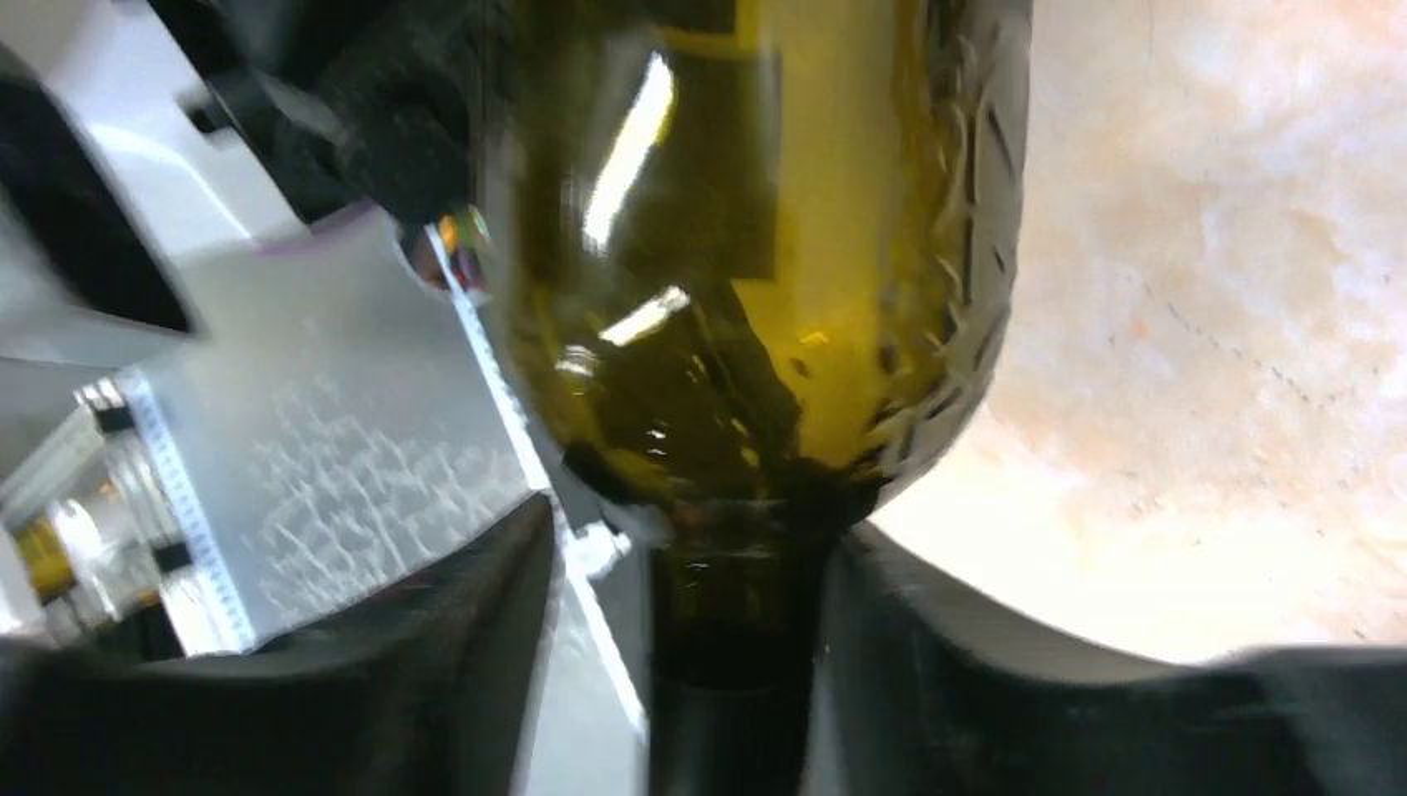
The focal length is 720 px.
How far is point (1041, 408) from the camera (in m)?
0.260
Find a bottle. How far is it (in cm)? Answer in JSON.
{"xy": [754, 214], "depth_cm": 8.4}
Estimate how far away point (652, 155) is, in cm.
8.4
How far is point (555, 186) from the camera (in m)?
0.089
